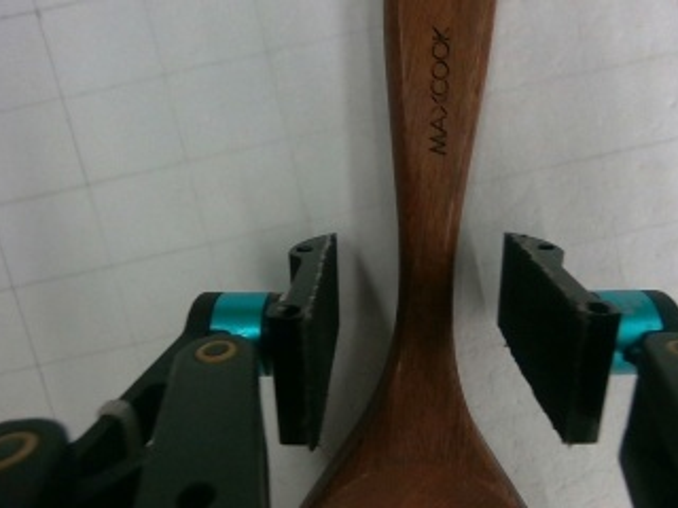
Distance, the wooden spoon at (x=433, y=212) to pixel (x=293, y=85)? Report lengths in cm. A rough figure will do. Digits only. 4
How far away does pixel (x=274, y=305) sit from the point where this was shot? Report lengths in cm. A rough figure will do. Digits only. 7
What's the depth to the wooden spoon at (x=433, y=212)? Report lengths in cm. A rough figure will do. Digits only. 9
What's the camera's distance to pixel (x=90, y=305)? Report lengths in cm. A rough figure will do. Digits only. 11
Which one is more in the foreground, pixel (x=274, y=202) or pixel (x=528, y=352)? pixel (x=528, y=352)
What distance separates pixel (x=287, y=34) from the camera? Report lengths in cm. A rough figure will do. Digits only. 10
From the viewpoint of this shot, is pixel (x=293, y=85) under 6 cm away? no
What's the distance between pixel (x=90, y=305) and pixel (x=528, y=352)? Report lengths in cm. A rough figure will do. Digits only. 10
